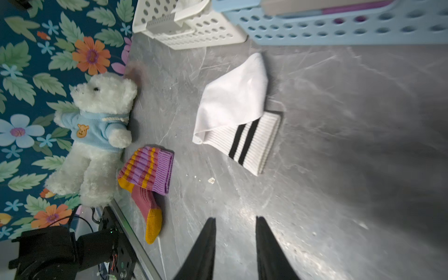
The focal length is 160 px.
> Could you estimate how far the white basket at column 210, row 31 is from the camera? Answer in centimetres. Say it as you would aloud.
Twenty-two centimetres.
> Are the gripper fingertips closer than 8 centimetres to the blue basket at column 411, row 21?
No.
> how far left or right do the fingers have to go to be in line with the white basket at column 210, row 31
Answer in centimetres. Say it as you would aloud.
Left three centimetres.
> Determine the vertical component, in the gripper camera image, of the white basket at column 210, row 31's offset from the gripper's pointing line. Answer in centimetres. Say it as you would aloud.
Up eleven centimetres.
